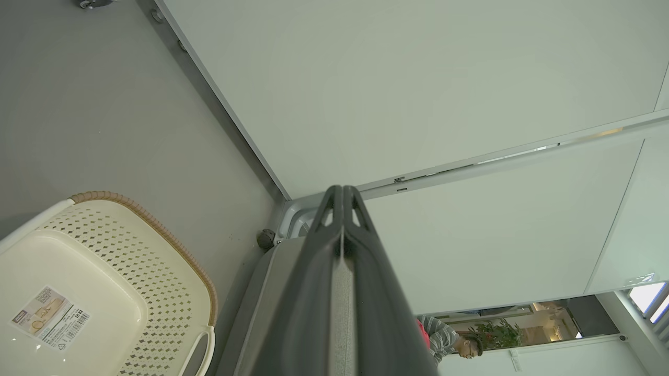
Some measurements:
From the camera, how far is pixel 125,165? 50.2 centimeters from the camera.
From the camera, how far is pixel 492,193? 87.6 centimeters from the camera.
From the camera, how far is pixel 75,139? 42.7 centimeters from the camera.
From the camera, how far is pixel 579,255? 104.7 centimeters from the camera.
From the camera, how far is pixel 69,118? 42.4 centimeters from the camera.
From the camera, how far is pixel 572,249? 103.0 centimeters from the camera.
